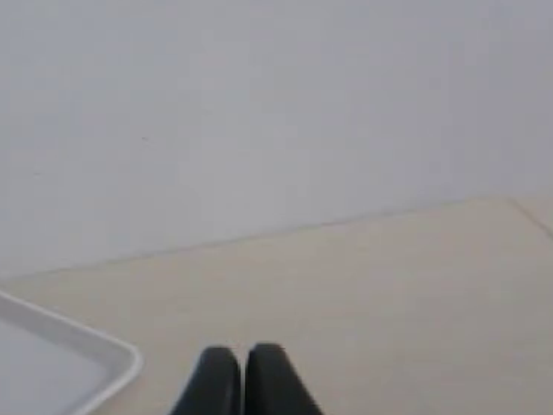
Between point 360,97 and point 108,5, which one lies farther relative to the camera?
point 360,97

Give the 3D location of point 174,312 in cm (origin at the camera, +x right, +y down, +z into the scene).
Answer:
(-8.9, 9.2, 63.9)

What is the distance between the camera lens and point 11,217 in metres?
0.685

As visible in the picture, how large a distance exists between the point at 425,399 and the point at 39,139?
397mm

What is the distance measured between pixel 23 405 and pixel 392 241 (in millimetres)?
372

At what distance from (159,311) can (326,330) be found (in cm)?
15.0

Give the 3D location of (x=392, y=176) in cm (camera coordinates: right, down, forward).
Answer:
(11.7, -3.1, 75.2)

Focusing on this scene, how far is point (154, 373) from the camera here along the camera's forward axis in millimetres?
561

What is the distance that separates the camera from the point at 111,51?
63.5cm

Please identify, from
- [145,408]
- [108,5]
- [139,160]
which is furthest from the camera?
[139,160]

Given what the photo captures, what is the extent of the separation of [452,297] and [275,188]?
203mm

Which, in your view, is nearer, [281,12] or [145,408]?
[145,408]

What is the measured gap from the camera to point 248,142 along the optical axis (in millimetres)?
701

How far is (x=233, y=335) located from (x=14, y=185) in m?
0.252

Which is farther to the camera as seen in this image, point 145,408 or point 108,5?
point 108,5

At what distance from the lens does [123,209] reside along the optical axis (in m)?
0.706

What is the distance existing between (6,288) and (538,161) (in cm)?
55.1

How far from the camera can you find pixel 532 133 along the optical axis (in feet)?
2.500

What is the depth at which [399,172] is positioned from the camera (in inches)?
29.55

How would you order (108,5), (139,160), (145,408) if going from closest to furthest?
(145,408)
(108,5)
(139,160)

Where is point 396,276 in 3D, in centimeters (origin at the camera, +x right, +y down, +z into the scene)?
(10.7, 6.2, 66.5)

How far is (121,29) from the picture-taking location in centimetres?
62.8

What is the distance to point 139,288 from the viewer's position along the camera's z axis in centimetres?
68.2
